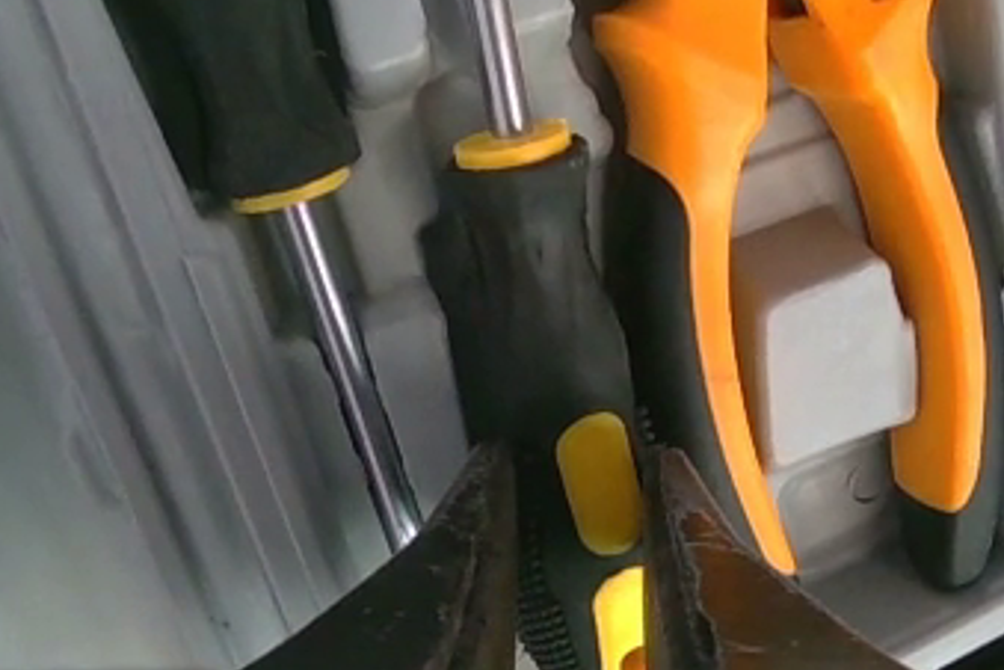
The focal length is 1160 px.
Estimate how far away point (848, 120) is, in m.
0.156
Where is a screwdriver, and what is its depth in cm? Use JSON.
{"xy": [540, 354], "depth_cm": 13.6}
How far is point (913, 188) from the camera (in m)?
0.159
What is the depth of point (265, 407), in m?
0.135
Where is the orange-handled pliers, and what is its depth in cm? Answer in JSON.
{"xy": [842, 19], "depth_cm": 14.6}
